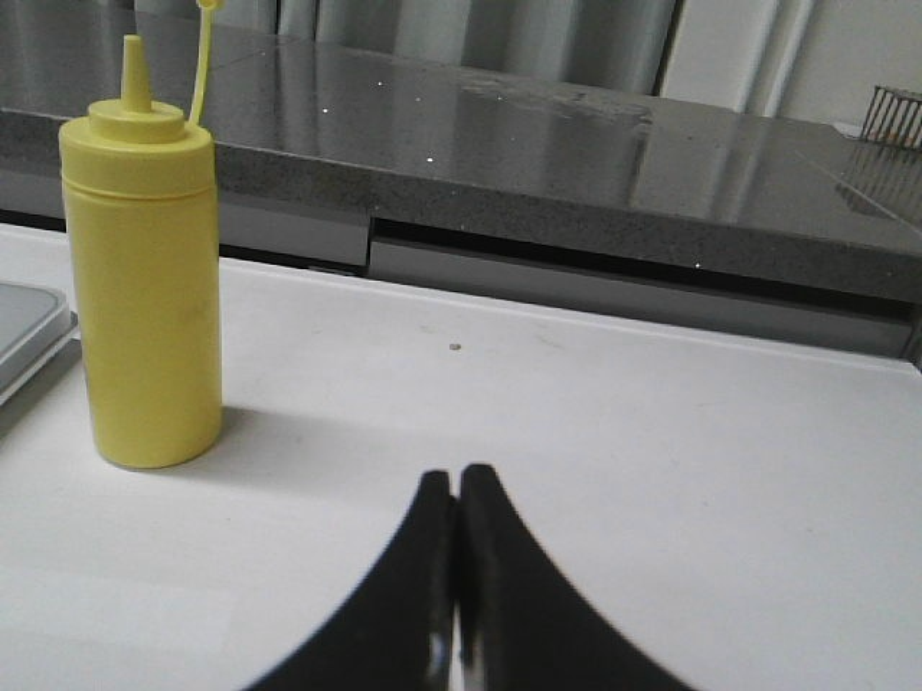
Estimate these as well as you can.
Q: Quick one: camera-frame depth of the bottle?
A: The bottle sits about 0.287 meters away.
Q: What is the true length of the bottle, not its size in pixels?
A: My estimate is 0.198 meters.
